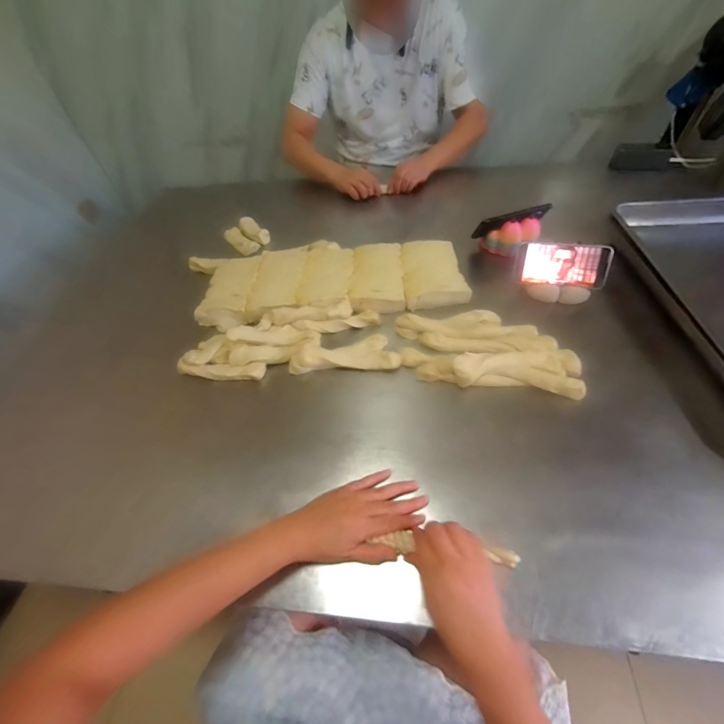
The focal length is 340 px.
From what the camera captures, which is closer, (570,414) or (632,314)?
(570,414)

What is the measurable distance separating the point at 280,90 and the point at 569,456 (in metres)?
1.573

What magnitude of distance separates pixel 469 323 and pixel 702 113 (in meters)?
1.270

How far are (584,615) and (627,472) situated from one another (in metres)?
0.174

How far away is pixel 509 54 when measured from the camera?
122.6 cm

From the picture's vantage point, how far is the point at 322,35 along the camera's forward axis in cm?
96.5

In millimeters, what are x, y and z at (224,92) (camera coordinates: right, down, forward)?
(-528, -1038, 1318)

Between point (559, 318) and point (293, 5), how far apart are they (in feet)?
4.611

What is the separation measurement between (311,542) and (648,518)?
1.282 ft

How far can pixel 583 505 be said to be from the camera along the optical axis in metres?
0.415

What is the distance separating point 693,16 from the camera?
111.4cm

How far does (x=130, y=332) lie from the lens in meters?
0.865

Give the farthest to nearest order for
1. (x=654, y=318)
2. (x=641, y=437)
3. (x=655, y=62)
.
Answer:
(x=655, y=62), (x=654, y=318), (x=641, y=437)

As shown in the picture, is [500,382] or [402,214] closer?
[500,382]

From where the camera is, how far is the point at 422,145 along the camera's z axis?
111.8 cm

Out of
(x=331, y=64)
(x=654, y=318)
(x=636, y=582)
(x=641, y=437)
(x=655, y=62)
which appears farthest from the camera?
(x=655, y=62)

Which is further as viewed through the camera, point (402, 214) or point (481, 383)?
point (402, 214)

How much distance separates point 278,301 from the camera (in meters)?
0.668

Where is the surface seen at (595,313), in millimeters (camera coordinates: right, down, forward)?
(431, -90, 637)

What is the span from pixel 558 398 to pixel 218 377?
54.6 cm

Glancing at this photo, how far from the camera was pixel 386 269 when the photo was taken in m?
0.706

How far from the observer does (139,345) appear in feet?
2.960

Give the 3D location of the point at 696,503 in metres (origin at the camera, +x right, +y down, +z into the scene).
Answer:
(0.386, 0.164, 0.397)
